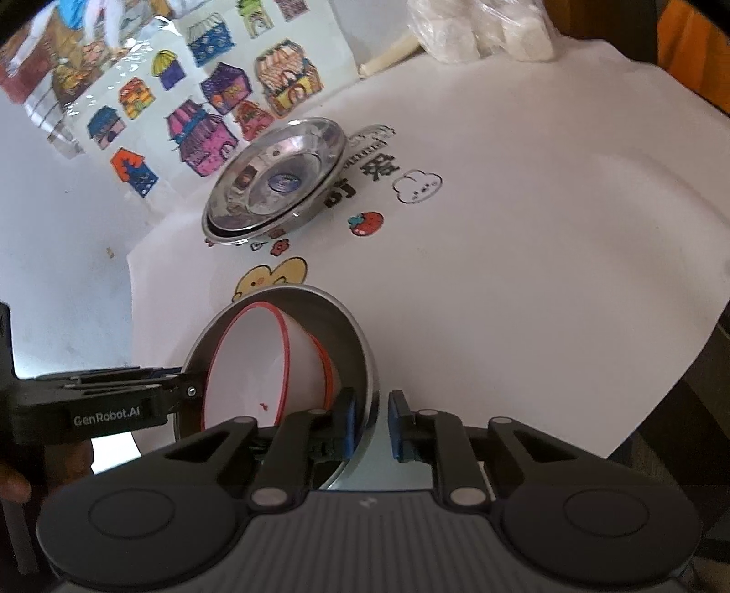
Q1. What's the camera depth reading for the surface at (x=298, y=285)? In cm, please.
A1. 16.0 centimeters.

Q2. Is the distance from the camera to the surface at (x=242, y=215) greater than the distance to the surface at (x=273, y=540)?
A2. Yes.

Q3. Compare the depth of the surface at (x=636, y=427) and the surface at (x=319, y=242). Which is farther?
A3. The surface at (x=319, y=242).

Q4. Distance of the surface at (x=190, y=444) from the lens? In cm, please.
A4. 7.2 centimeters.

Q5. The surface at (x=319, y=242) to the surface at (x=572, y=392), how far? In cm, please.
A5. 21.5 centimeters.

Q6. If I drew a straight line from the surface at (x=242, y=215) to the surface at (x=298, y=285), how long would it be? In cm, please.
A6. 19.8 centimeters.

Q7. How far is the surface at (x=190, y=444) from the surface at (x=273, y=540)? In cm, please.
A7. 4.1 centimeters.

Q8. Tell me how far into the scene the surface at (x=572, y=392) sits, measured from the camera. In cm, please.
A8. 15.4 centimeters.

